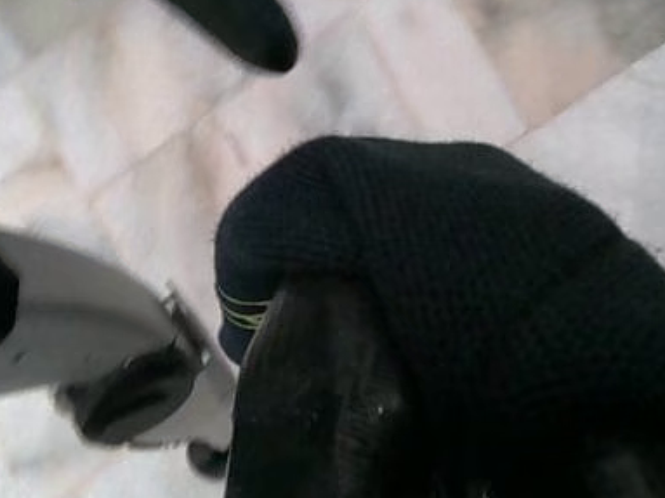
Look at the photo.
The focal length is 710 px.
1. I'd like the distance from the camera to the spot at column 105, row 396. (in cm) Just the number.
39.4
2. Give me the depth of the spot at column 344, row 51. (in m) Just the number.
0.898
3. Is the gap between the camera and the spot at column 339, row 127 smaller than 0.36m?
no
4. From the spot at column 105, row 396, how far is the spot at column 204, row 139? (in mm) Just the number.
557
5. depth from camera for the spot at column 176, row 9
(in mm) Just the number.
152
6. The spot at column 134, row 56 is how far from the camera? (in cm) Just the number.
97.3
